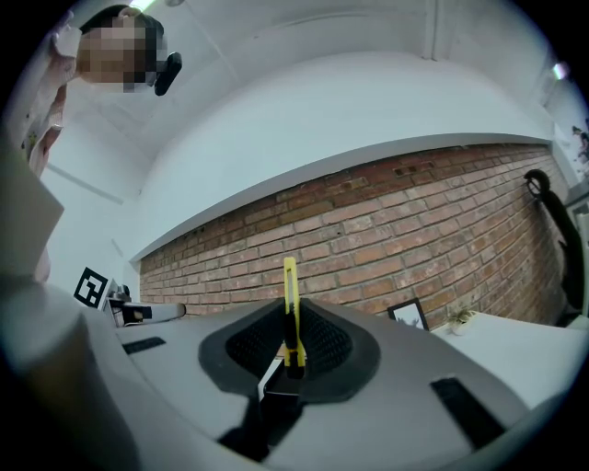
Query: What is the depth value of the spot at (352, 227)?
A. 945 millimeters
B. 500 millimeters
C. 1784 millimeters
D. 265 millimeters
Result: B
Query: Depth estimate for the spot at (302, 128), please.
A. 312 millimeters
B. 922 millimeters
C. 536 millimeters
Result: C
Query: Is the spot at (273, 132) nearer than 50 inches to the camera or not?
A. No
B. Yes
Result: B
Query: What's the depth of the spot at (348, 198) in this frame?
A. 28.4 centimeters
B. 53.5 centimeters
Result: B
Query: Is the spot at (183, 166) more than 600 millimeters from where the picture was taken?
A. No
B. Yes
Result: B
